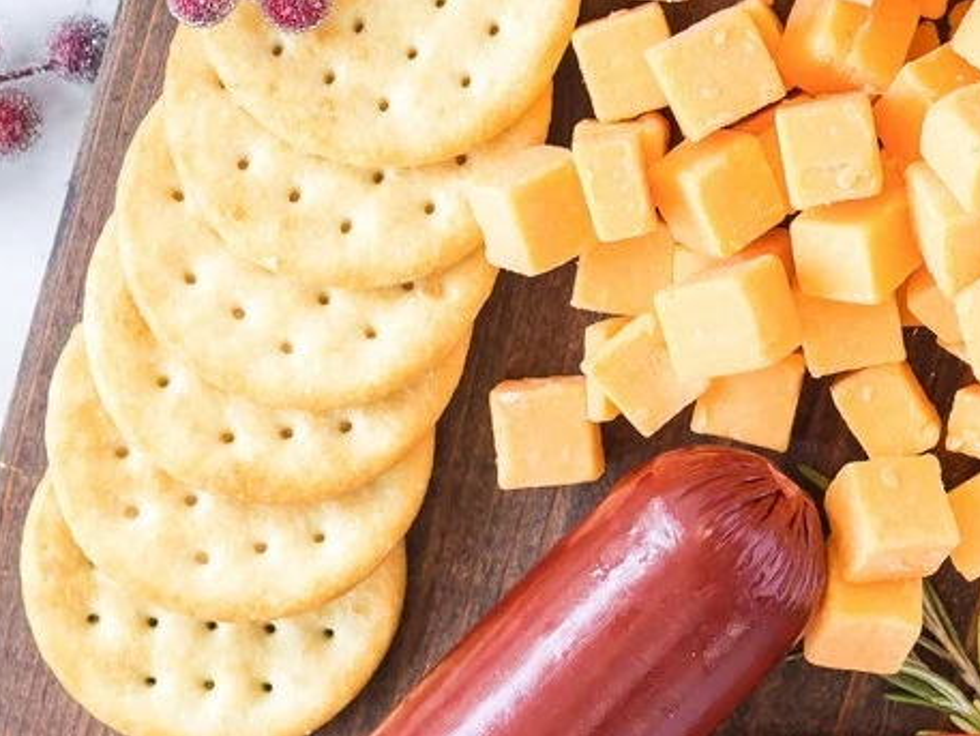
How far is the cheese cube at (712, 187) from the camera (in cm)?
89.5
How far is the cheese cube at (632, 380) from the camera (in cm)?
89.8
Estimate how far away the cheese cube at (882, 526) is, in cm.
89.1
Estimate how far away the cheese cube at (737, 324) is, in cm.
88.7
